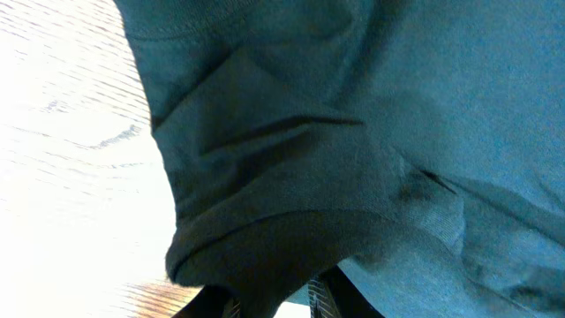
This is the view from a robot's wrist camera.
### Give me the depth of the dark fabric at (357,117).
A: 0.068 metres
B: 0.133 metres
B

### lateral delta fingertips to the dark fabric at (357,117)
A: 0.035 metres to the right
B: 0.035 metres to the left
A

